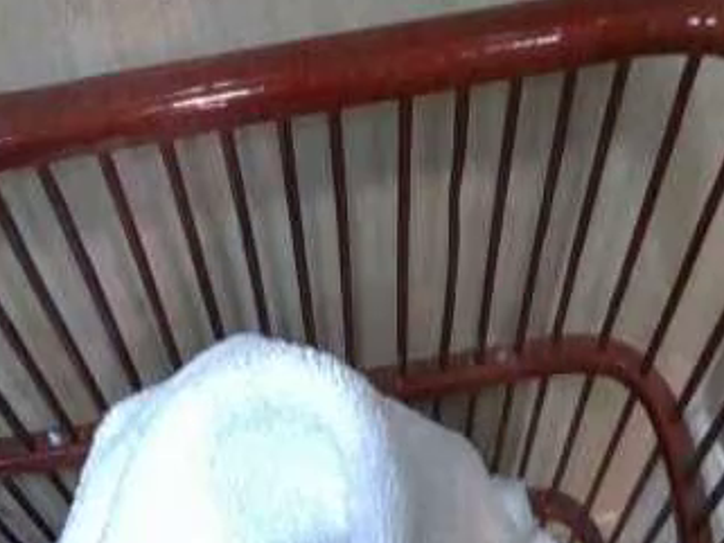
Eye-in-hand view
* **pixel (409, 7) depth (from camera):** 10.3 in.
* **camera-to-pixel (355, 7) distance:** 10.2 in.
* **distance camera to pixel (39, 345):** 11.8 in.
